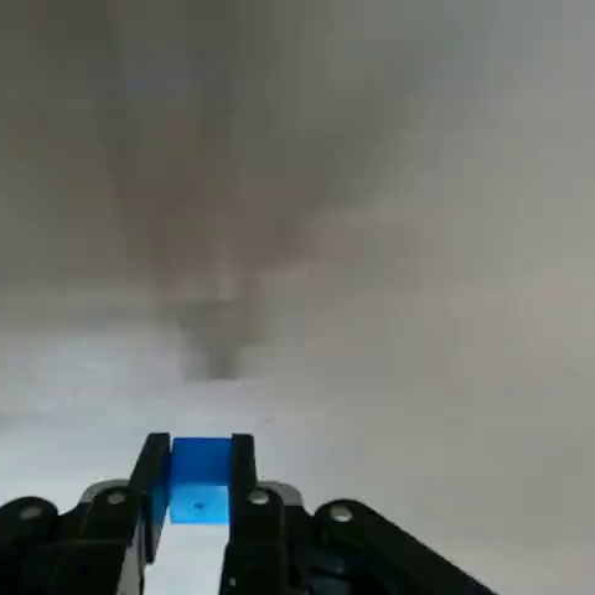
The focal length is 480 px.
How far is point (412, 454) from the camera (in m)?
0.199
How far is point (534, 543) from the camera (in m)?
0.232
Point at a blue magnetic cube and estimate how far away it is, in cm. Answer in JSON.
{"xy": [198, 459], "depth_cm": 14.3}
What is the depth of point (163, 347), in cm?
16.7
